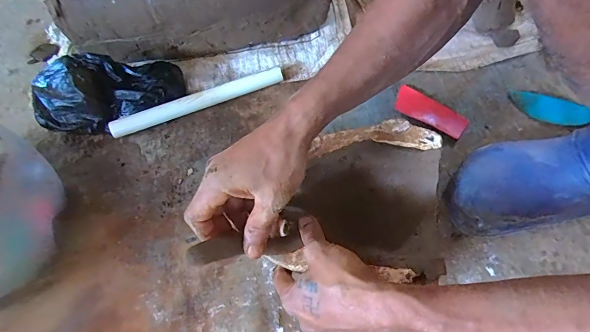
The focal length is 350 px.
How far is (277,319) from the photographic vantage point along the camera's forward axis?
0.412 m

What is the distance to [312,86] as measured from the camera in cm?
31.9

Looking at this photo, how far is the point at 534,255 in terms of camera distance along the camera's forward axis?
16.93 inches

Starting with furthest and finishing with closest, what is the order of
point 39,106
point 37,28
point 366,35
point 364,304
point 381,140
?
point 37,28 > point 39,106 > point 381,140 > point 366,35 > point 364,304

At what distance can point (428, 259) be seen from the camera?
1.099 ft

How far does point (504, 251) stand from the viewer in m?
0.431

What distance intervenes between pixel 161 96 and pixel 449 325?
1.548 ft

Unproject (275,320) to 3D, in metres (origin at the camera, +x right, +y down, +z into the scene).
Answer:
(-0.023, 0.181, 0.411)

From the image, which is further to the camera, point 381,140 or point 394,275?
point 381,140

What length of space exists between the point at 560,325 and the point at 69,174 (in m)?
0.581

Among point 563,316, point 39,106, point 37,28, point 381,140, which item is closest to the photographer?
point 563,316

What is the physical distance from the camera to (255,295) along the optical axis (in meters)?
0.425

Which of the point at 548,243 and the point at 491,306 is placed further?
the point at 548,243

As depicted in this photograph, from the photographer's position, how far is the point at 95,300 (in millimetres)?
430

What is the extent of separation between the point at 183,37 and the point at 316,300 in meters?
0.442

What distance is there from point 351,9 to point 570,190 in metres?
0.440

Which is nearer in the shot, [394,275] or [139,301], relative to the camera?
[394,275]

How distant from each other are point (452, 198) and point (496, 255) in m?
0.091

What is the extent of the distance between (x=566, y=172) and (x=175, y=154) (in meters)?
0.495

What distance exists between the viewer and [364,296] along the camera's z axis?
0.275m

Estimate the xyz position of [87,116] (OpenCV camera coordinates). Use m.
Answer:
(-0.306, -0.072, 0.516)

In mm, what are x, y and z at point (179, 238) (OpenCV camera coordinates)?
(-152, 95, 460)

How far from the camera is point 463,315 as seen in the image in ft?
0.806
